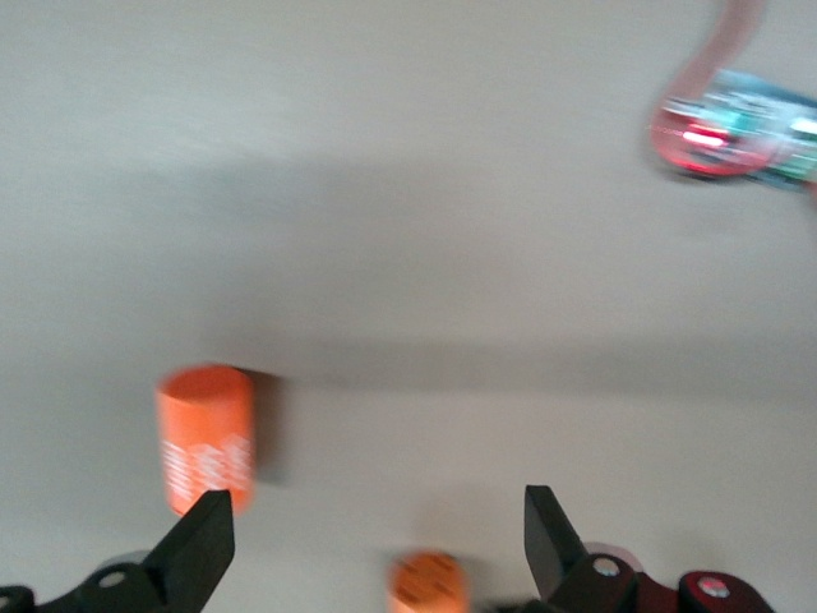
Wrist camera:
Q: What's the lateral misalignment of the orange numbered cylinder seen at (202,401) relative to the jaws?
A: Left 4.1 inches
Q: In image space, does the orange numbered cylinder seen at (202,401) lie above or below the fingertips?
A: Above
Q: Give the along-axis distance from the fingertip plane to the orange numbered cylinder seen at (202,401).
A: 4.0 inches
